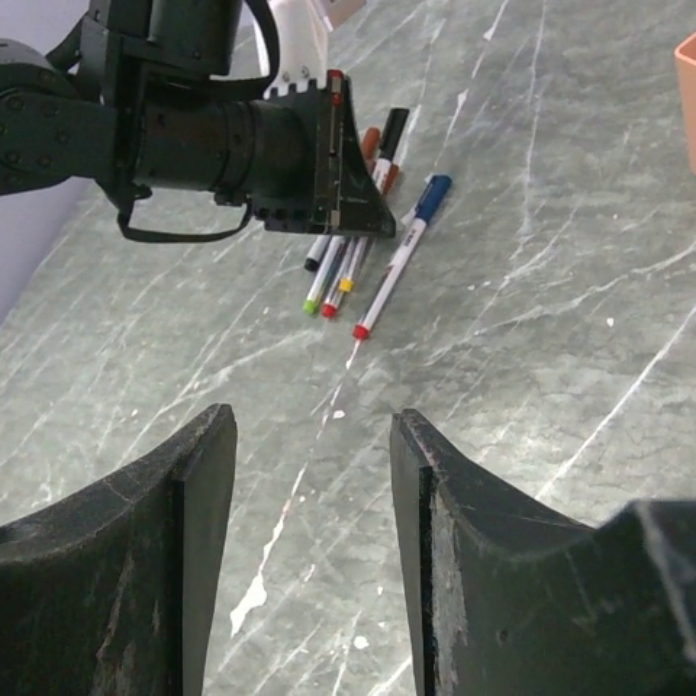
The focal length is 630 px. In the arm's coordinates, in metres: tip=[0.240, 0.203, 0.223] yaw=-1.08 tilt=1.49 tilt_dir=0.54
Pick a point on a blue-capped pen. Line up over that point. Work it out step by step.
Blue-capped pen: at (440, 184)
Where the gripper would land: (548, 603)
Offset right in the image ≈ -0.022 m
Offset up in the image ≈ 0.293 m
Image right, in the arm's axes = (cos(yaw), sin(yaw)) = (cos(-1.08), sin(-1.08)) = (0.471, -0.882)
Image up, in the arm's axes = (-sin(yaw), cos(yaw)) = (0.882, 0.471)
Move = offset right · image right + offset up · image up = -0.022 · (0.471, -0.882) + 0.293 · (0.882, 0.471) = (0.248, 0.157) m
New position = tip + move = (0.240, 0.203) + (0.248, 0.157) = (0.488, 0.360) m
Length of the move = √(0.248² + 0.157²) = 0.294 m
Lined up already (within 0.02 m)? 0.294 ≥ 0.02, so no
